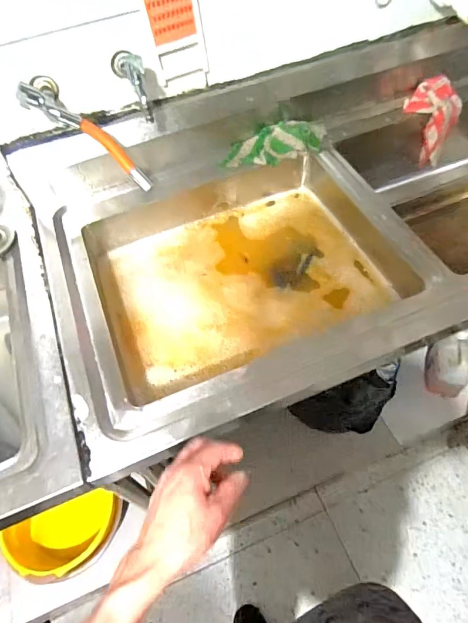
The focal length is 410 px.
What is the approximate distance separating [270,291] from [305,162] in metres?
0.311

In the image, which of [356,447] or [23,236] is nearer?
[23,236]

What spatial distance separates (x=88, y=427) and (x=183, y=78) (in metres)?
0.652

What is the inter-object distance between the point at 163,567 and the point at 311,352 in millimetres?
425

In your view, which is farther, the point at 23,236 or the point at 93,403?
the point at 23,236

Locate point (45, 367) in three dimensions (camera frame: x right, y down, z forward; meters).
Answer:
(-0.283, 0.084, 0.614)

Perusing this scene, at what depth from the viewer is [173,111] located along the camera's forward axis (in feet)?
2.615

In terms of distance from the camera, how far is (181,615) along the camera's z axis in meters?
1.198

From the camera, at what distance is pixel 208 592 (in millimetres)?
1226

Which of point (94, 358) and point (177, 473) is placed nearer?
point (177, 473)

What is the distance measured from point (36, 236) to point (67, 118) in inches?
8.93

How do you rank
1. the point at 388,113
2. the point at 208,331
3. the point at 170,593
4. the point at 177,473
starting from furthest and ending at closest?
the point at 170,593 → the point at 388,113 → the point at 208,331 → the point at 177,473

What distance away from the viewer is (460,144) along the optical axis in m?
1.091

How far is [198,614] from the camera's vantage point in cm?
120.1

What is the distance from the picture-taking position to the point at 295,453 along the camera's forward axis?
1.362m

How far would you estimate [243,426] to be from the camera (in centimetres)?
135.6

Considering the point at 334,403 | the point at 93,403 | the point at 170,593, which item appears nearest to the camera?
the point at 93,403

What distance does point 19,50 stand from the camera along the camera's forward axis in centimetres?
78.1

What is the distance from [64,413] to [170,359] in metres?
0.205

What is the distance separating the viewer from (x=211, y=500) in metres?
0.397

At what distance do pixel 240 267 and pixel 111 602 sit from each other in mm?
605

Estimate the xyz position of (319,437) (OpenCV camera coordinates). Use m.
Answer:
(0.291, 0.430, 1.387)

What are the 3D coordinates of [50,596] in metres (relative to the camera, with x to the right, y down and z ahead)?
(-0.526, 0.817, 1.171)
